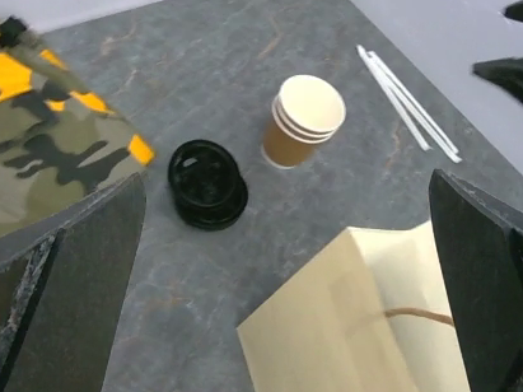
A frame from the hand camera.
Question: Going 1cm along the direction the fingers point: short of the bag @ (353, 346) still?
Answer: Yep.

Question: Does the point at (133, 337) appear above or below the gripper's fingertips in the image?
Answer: Below.

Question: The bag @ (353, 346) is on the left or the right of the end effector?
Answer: right

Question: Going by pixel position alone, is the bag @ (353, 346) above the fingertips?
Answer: Nope.

